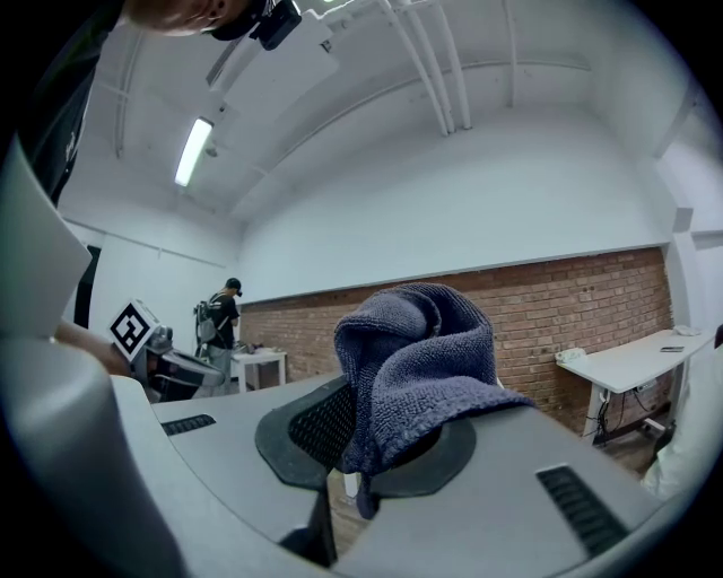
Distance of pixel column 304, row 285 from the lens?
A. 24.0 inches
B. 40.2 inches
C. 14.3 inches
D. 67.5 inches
D
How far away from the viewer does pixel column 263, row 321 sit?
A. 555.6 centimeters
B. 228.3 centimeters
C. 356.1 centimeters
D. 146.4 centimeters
B
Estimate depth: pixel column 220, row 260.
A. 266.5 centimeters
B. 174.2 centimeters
A
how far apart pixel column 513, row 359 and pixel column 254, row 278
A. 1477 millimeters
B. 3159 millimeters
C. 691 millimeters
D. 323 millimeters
B
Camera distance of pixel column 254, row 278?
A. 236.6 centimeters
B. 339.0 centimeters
A
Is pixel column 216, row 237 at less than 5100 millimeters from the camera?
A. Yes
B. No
A
